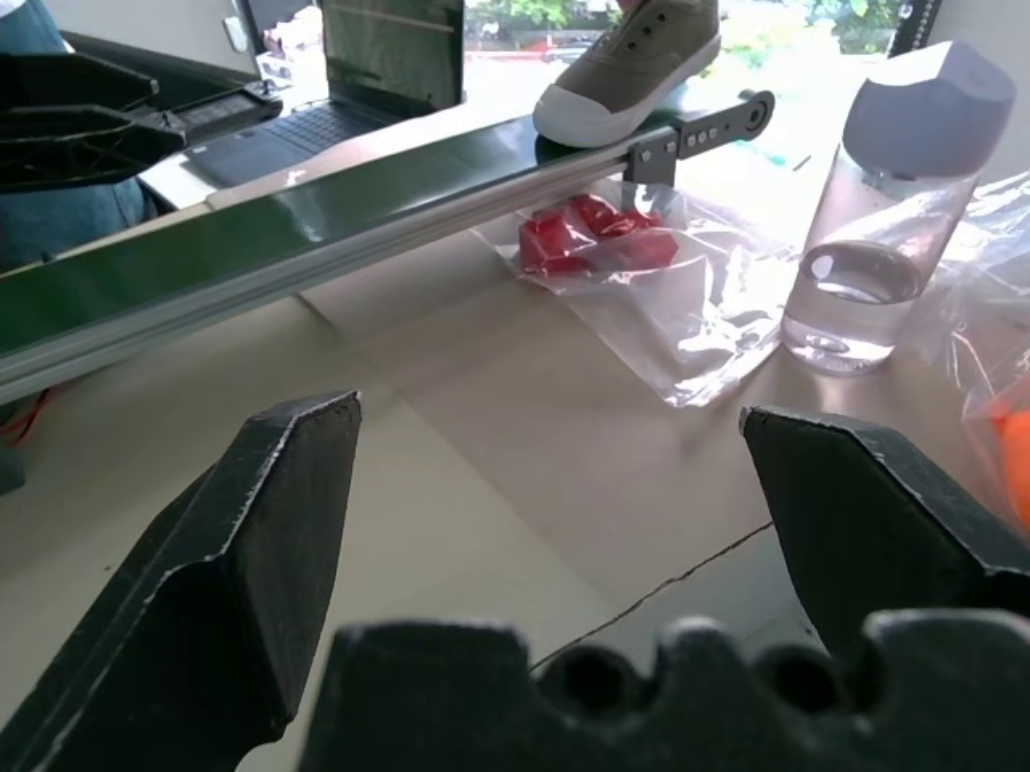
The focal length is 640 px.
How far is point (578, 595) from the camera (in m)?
0.25
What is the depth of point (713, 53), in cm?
43.8
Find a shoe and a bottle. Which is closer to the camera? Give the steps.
Shoe: pixel (667, 41), depth ~ 42.2 cm
Bottle: pixel (927, 119), depth ~ 26.2 cm
Comparison: 26.2 < 42.2
Closer to the camera: bottle
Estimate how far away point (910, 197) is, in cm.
27.9
